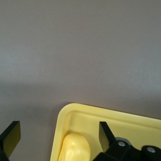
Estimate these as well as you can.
[request] Does the direction the gripper faces take it within 37 millimeters of the potato at x=75, y=147? (yes/no)
[reply] No.
[request] Still short of the potato at x=75, y=147 after the jaws advance 40 millimeters straight ahead? (yes/no)
[reply] Yes.
